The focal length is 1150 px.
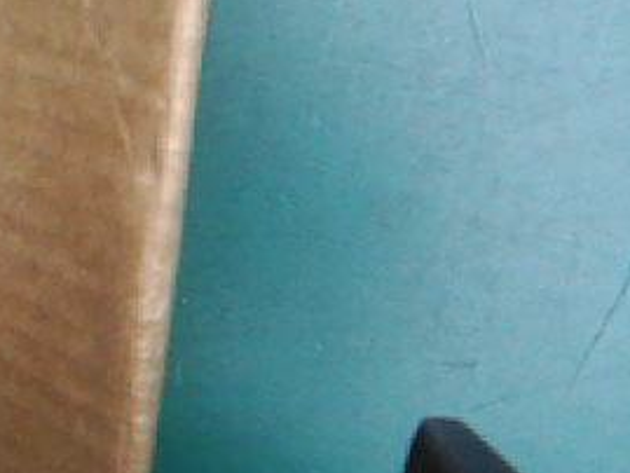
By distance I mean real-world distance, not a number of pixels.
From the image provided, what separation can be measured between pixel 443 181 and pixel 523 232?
0.018 meters

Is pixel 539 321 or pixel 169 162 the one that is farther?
pixel 539 321

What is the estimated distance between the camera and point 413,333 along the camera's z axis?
22.9 cm

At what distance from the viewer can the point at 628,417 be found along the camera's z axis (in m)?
0.234

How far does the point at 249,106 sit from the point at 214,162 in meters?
0.013

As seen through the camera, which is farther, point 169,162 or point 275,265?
point 275,265

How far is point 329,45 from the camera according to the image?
0.711ft

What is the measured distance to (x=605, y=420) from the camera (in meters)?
0.234

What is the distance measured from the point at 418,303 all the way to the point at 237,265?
0.035m

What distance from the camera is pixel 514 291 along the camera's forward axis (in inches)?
8.98

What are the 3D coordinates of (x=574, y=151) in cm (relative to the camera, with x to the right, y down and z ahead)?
(4.8, -1.6, 22.4)

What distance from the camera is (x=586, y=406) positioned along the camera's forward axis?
23.3 centimetres

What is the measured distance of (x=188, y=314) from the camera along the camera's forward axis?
0.225 metres

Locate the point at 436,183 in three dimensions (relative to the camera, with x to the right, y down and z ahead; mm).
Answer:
(23, -10, 223)

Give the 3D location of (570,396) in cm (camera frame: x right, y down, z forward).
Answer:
(4.8, 3.1, 23.3)

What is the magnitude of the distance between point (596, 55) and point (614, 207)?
0.029 metres

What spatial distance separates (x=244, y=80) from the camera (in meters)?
0.217

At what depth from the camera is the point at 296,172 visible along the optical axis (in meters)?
0.221

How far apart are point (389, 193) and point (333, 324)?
28 millimetres

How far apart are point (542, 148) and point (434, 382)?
4.9 centimetres
